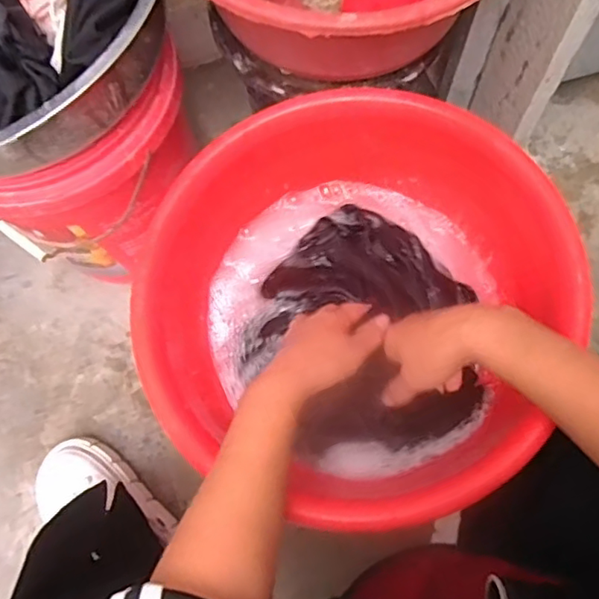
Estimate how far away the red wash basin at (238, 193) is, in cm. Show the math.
Endpoints: (130, 308), (593, 308)
Real size: about 41.6 cm
Size in the image = 593 - 130 = 463 px
Focal length: about 580 px
Distance = focal length * real size / size in the image = 580 * 41.6 / 463 = 52.1 cm
